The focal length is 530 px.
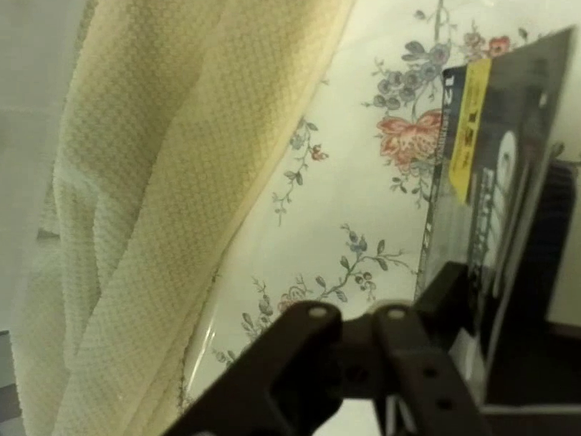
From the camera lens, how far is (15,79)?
0.193 meters

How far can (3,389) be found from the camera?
0.507 metres

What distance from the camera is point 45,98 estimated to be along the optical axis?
0.202m

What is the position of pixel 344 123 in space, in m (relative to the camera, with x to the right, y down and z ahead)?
(0.026, -0.045, 0.250)

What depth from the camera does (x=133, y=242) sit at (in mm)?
284

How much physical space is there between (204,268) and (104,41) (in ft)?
0.415

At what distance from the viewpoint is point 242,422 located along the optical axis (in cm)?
9.1

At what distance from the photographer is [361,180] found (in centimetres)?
24.8

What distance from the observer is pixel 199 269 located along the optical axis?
0.996 feet

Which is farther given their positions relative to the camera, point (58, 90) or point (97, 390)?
point (97, 390)

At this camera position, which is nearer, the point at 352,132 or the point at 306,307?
the point at 306,307

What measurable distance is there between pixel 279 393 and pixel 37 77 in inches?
5.99

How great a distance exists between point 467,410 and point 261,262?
218 mm

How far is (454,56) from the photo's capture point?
0.210 m

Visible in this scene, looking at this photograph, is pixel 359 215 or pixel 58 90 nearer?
pixel 58 90

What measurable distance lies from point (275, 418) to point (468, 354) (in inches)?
2.59

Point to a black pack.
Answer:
(502, 153)

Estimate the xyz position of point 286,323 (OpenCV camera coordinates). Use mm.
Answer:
(-1, 24, 121)
